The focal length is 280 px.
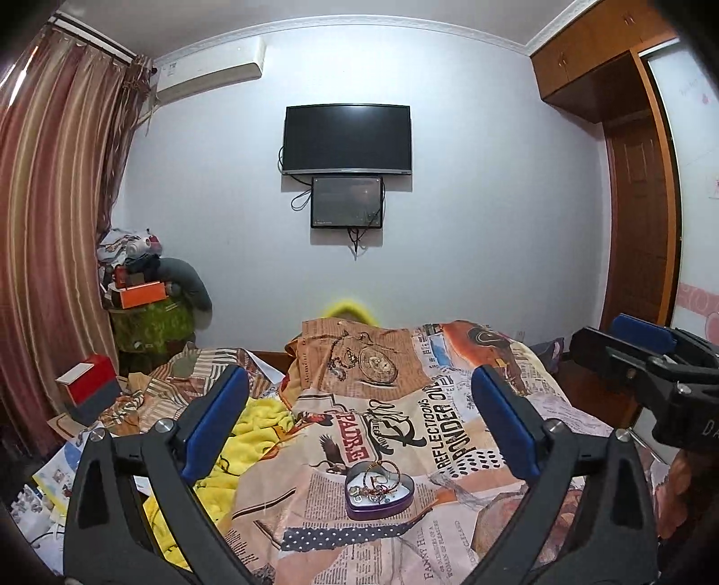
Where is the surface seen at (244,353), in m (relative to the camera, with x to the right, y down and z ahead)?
(-0.482, 0.265, 1.059)

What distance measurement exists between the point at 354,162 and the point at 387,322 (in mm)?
973

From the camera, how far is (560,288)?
65.85 inches

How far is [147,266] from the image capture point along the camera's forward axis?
1200 mm

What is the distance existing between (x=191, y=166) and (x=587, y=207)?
9.552 ft

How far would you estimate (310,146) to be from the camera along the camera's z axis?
1394 millimetres

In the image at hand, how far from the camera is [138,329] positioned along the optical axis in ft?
3.865

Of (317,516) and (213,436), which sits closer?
(213,436)

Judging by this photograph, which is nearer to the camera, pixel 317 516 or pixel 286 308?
pixel 317 516

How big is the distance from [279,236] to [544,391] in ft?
4.954

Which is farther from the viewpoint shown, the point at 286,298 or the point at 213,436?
the point at 286,298

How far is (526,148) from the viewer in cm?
146.0

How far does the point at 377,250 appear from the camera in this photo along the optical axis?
5.264 feet

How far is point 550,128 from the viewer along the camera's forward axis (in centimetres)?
141.8

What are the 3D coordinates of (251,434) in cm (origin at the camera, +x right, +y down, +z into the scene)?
(-22.9, 30.2, 49.1)

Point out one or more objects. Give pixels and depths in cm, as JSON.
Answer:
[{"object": "heart-shaped tin", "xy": [379, 503], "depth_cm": 28.9}, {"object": "bed", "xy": [450, 405], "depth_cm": 54.6}]

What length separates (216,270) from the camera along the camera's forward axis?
1599 millimetres

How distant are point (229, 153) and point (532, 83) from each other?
2.250m
